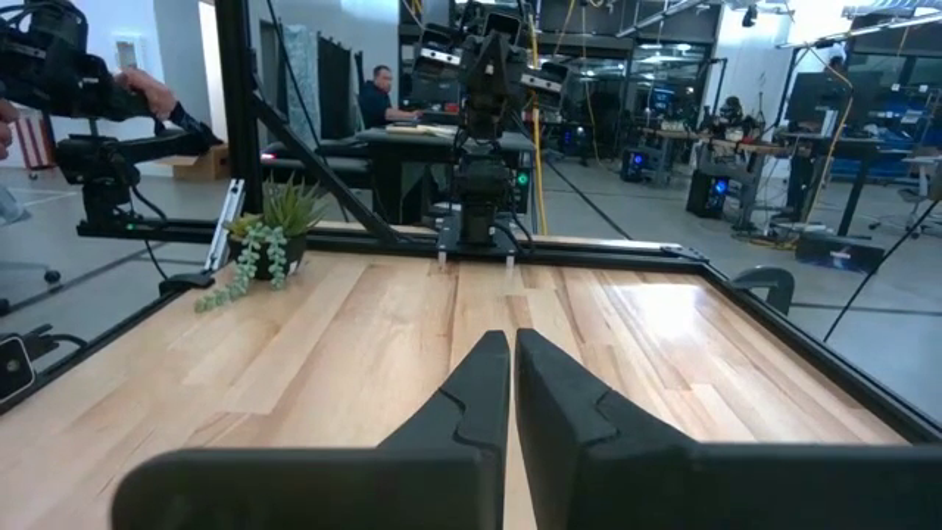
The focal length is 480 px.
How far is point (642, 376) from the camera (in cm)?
46.7
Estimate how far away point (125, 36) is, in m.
4.829
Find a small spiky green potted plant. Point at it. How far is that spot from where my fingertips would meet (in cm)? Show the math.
Where the fingertips would meet: pixel (513, 349), depth ≈ 10.9 cm
Small spiky green potted plant: pixel (267, 236), depth ≈ 59.8 cm
Ahead = object depth − fingertip depth = 59.8 − 10.9 = 48.9 cm
Right of the fingertips ≈ -26.2 cm
Down from the fingertips ≈ -5.9 cm
Total distance = √(ahead² + right² + down²) = √(48.9² + (-26.2)² + (-5.9)²) = 55.8 cm
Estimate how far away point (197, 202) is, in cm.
443.4
